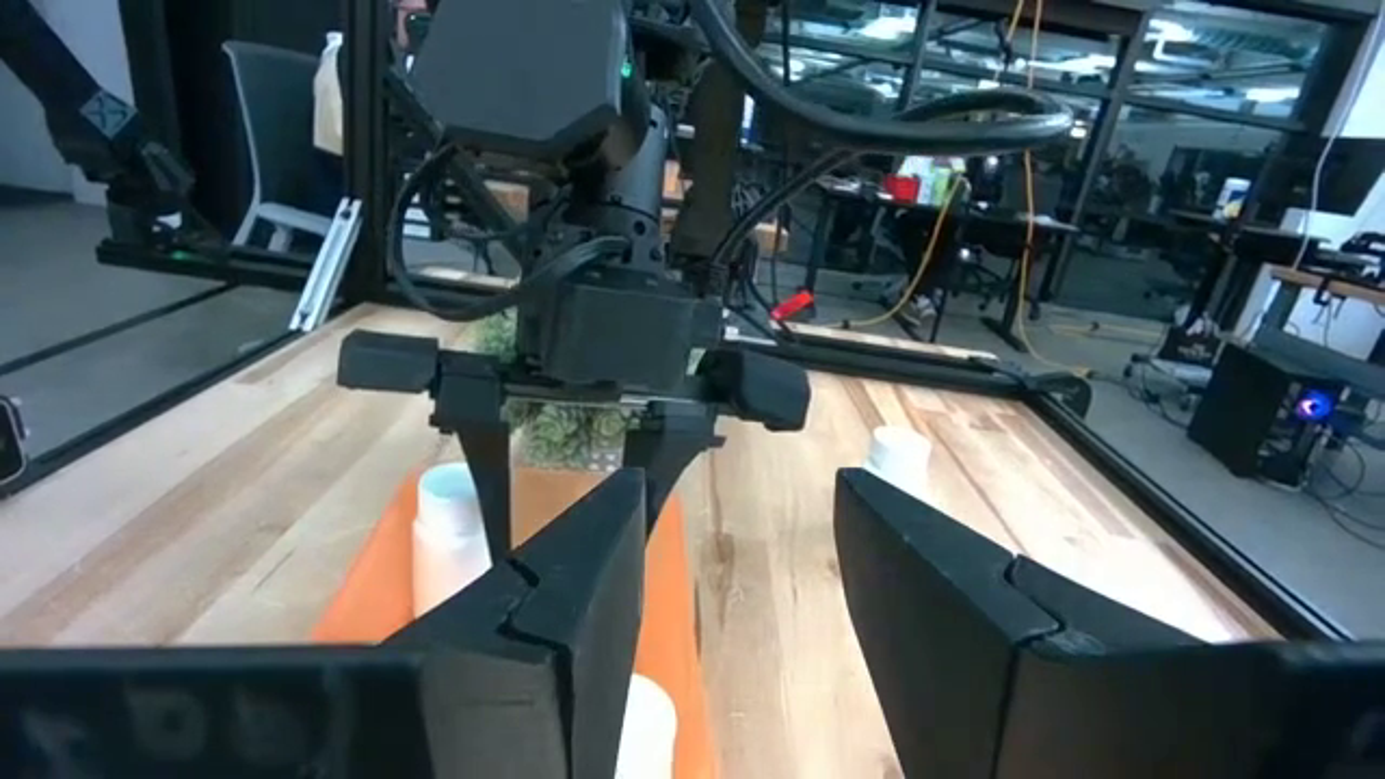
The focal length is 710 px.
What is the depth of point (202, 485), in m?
0.40
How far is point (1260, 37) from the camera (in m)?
4.05
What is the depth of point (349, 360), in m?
0.24
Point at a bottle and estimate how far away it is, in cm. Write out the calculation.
Location: (901, 451)
Opposite edges: (870, 452), (926, 467)
Size in pixels = √((926 − 870)² + (467 − 452)²) = 58 px
True size ≈ 3.6 cm
Depth = focal length × true size ÷ size in pixels = 710 × 3.6 ÷ 58 = 44.1 cm
